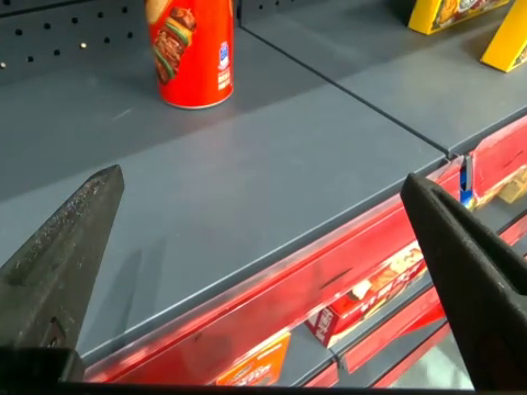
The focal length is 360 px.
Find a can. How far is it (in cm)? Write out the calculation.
Pixel: (191, 23)
Edge pixels: (154, 54), (232, 54)
Apparent size = 232 - 154 = 78 px
Physical size ≈ 6.7 cm
Distance from the camera = focal length * physical size / apparent size = 360 * 6.7 / 78 = 30.9 cm
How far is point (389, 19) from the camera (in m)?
0.456
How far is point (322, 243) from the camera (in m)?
0.230
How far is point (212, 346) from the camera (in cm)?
19.9
